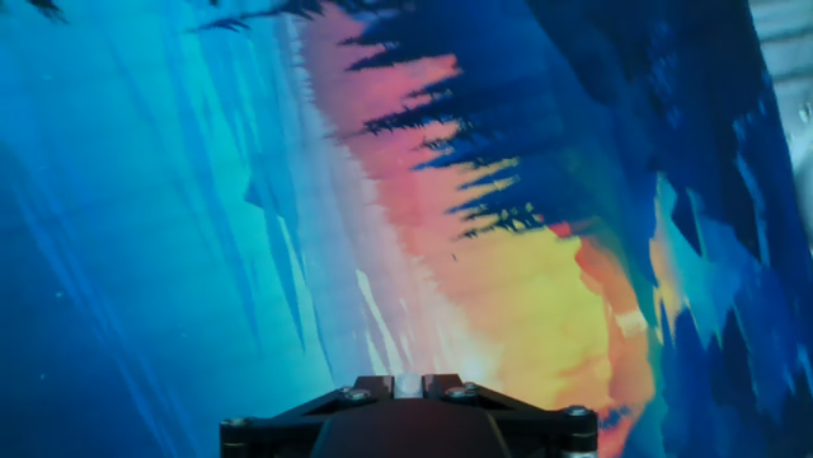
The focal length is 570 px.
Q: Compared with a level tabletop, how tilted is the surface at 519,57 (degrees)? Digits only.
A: 0
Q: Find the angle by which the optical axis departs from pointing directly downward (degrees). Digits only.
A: 14
